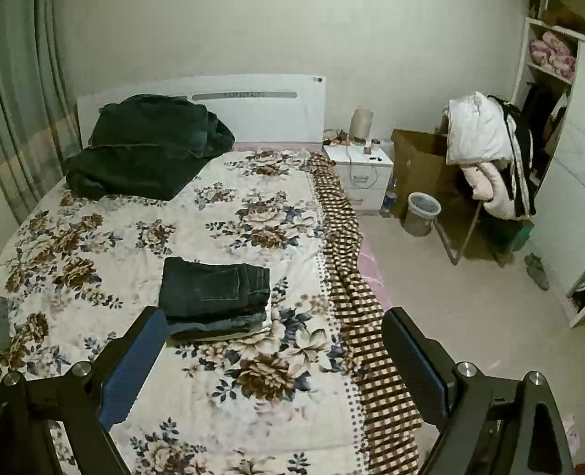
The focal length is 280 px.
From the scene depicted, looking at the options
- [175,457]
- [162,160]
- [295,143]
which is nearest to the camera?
[175,457]

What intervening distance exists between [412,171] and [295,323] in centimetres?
141.0

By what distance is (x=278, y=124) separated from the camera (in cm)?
171.5

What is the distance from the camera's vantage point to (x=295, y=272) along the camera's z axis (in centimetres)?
92.0

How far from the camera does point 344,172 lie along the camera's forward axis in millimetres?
1694

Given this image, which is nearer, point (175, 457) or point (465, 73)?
point (175, 457)

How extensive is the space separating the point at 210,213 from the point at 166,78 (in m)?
1.071

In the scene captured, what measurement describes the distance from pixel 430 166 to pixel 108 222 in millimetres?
1878

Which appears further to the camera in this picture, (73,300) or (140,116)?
(140,116)

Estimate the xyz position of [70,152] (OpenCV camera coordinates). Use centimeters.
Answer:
(-154.3, -58.7, 146.3)

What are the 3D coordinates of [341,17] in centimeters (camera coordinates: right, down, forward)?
(33.8, -137.2, 136.0)

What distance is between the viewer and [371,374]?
659mm

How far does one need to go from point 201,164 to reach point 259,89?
623mm

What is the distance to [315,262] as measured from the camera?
3.138 feet

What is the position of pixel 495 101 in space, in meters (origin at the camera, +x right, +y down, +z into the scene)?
(1.304, -0.836, 1.292)

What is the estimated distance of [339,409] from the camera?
59.4cm

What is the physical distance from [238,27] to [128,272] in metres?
1.496

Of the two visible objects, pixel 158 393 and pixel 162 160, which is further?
pixel 162 160

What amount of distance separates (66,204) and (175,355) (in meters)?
1.045

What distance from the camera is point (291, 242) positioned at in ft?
3.382

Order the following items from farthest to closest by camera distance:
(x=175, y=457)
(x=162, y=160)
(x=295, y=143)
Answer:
1. (x=295, y=143)
2. (x=162, y=160)
3. (x=175, y=457)

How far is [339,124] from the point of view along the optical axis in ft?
6.070

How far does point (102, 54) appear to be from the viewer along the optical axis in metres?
1.241
